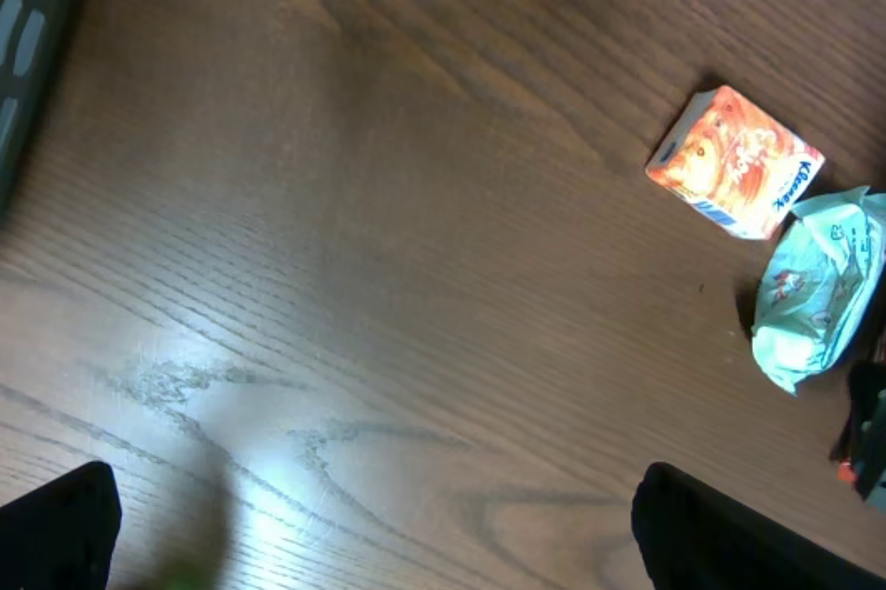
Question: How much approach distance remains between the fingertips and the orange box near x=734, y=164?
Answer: 0.212 metres.

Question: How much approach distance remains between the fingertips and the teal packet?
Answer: 0.214 metres.

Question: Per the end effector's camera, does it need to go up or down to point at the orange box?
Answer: Up.

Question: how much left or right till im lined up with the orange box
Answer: Right by 0.188 metres.

